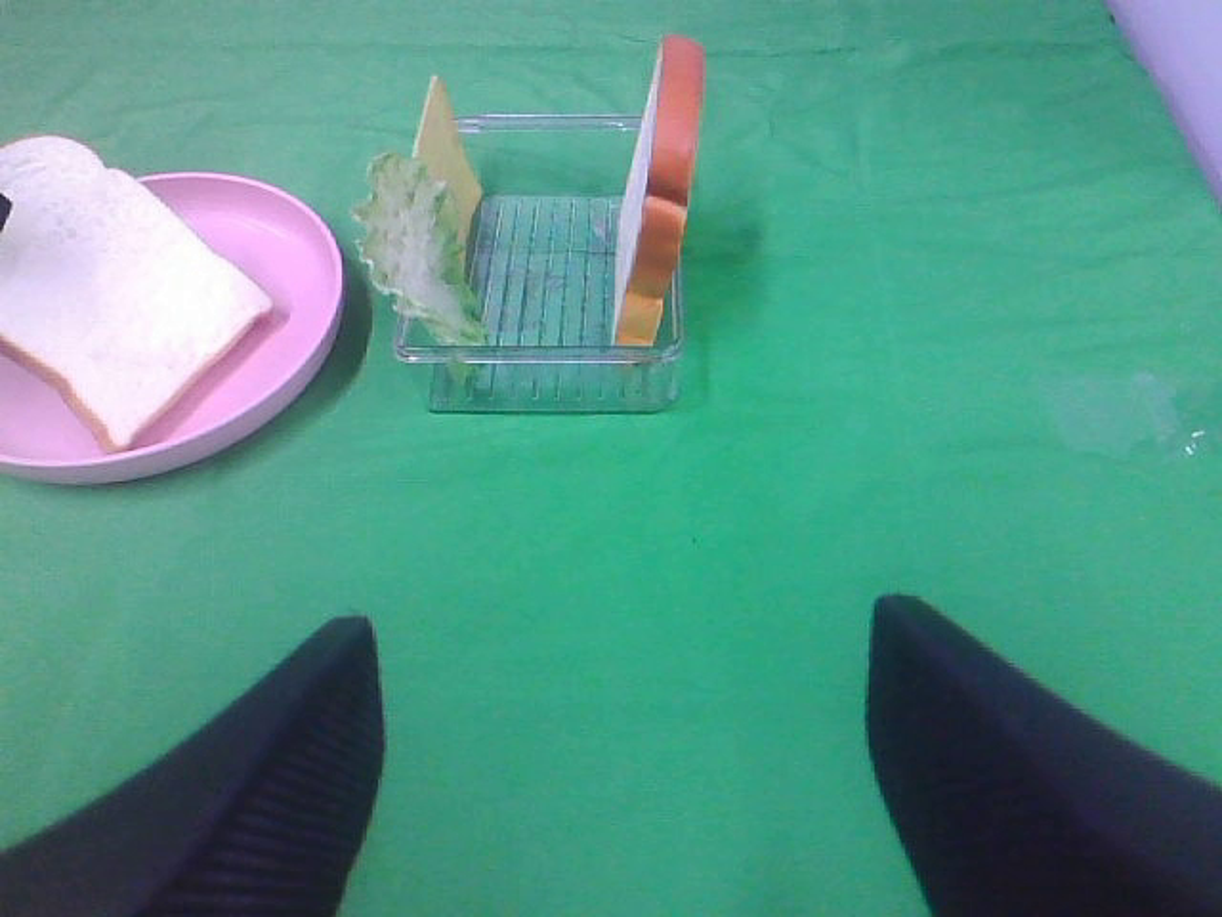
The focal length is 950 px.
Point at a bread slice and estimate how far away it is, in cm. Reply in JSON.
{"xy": [121, 306], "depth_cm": 47.6}
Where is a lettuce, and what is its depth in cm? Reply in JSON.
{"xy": [413, 253], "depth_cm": 44.0}
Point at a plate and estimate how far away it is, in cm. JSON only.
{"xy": [252, 224], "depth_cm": 54.1}
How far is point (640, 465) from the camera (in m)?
0.441
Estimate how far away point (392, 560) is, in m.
0.410
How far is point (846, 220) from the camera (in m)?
0.555
